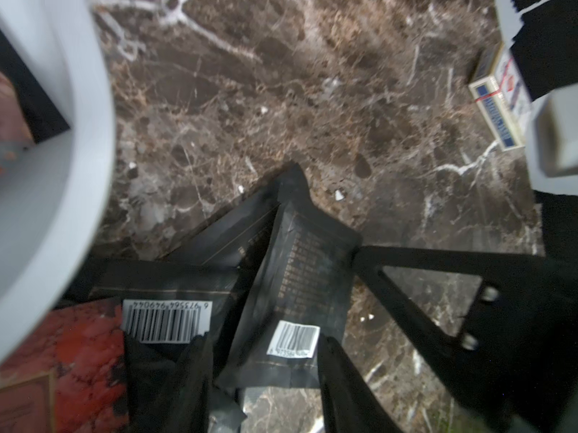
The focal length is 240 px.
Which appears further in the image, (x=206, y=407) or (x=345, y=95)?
(x=345, y=95)

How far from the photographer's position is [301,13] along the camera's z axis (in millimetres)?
151

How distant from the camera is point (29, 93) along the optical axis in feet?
0.258

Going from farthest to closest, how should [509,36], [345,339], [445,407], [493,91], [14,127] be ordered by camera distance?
[509,36] → [493,91] → [445,407] → [345,339] → [14,127]

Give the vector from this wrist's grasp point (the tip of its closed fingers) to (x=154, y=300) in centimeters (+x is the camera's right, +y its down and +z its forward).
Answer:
(-4.8, -1.6, 0.1)

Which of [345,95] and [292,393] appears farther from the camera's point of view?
[345,95]

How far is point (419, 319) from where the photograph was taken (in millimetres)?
121

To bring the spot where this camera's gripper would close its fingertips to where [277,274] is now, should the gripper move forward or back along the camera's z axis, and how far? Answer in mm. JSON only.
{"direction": "forward", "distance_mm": 26}

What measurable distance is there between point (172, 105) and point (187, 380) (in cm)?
10.4

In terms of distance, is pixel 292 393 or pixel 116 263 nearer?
pixel 116 263

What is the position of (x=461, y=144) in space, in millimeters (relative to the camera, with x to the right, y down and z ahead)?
(164, -66, 245)

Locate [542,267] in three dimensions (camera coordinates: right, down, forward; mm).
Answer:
(92, 17, 96)

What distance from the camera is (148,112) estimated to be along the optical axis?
0.103 meters

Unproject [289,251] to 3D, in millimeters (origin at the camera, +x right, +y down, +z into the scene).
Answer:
(0, 17, 126)

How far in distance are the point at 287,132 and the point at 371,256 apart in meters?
0.082

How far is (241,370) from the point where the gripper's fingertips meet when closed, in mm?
28

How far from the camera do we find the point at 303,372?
0.132 metres

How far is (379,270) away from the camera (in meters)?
0.141

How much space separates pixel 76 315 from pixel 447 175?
27.0 centimetres

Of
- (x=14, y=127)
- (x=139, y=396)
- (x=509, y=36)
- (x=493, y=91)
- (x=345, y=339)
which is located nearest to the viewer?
(x=14, y=127)

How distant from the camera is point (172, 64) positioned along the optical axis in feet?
0.357

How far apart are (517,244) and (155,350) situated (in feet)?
1.218

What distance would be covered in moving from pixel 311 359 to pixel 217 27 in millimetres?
173

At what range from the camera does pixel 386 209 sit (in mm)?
183

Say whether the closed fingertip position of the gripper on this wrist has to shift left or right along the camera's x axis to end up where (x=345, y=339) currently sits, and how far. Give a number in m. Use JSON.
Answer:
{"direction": "right", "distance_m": 0.041}

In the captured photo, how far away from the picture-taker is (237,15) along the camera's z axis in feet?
0.420

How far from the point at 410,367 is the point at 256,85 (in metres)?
0.207
